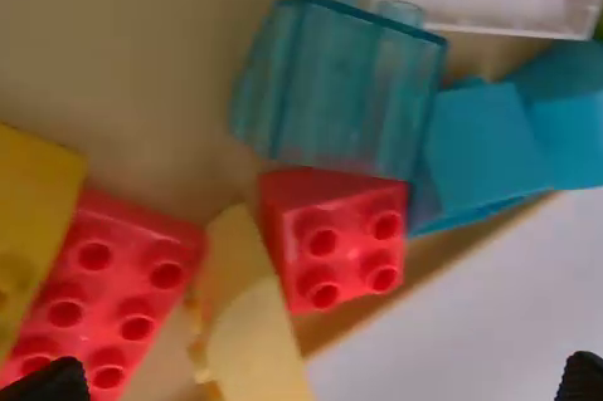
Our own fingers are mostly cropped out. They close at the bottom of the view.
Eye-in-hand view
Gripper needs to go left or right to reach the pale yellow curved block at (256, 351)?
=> Left, no doubt.
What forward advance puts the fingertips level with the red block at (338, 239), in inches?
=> It's 1.3 in.
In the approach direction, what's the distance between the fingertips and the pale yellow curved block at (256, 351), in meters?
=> Approximately 0.017 m.
